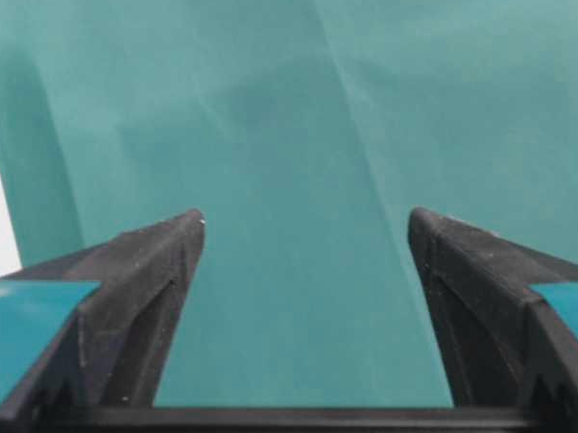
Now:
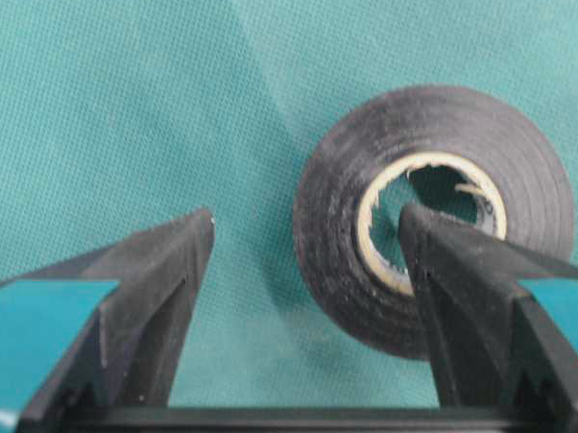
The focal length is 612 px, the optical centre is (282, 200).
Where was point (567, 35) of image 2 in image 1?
out of view
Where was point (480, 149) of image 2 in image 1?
out of view
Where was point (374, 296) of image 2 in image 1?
out of view
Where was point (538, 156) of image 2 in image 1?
out of view
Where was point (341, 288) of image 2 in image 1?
out of view
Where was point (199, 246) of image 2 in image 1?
moved
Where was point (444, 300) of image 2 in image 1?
on the gripper
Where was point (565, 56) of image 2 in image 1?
out of view
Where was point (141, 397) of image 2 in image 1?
on the gripper
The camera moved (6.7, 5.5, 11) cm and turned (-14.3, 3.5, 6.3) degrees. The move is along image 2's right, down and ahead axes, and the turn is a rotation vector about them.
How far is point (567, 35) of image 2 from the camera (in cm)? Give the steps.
Match in image 1: out of view, so can't triangulate
Estimated depth ~ 16.4 cm
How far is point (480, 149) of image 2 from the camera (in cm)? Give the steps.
Match in image 1: out of view, so can't triangulate
Estimated depth ~ 14.9 cm
